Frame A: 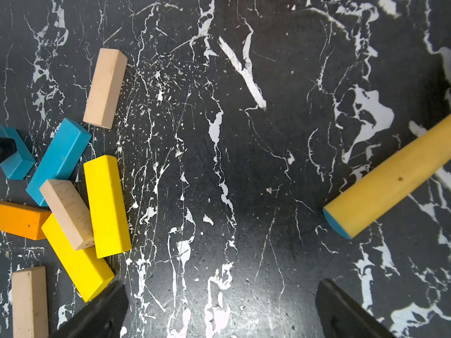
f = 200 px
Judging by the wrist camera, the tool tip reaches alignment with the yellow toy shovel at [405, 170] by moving up.
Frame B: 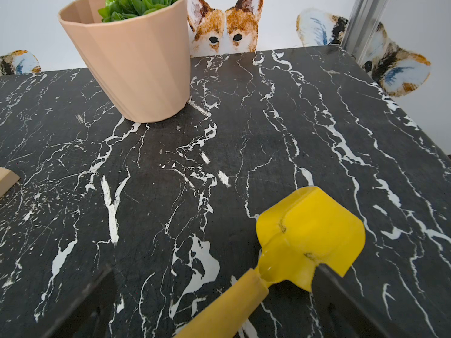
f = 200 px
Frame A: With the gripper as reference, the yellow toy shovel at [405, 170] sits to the right.
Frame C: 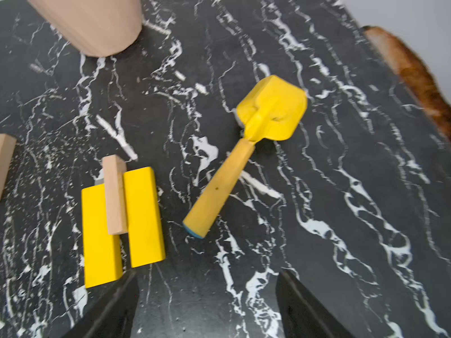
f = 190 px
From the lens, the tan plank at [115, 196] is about 191 millimetres away.
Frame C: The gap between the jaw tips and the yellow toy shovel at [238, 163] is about 113 millimetres.
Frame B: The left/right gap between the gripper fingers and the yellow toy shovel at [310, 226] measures 71 millimetres to the right.
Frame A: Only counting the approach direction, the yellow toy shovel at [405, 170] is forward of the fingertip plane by 47 millimetres.
